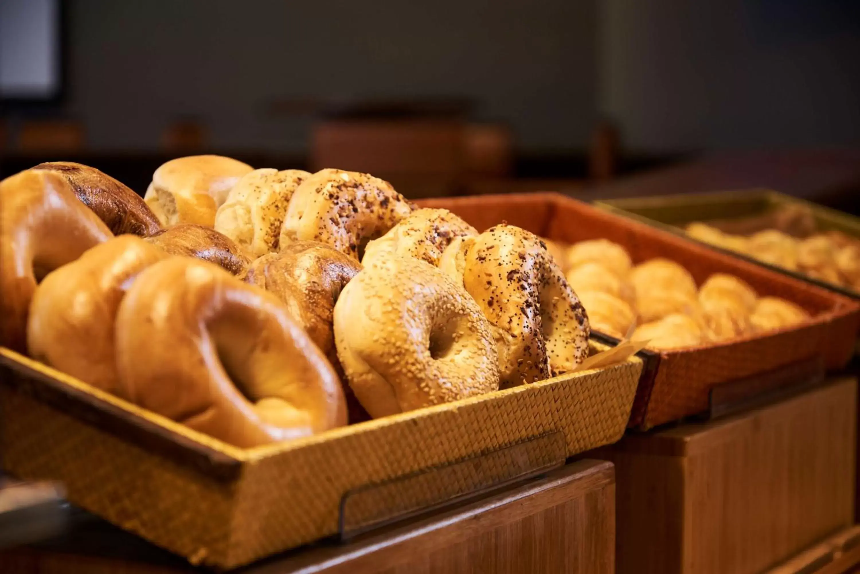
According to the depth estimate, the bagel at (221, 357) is 65 centimetres from the camera.
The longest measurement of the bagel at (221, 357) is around 11 centimetres.
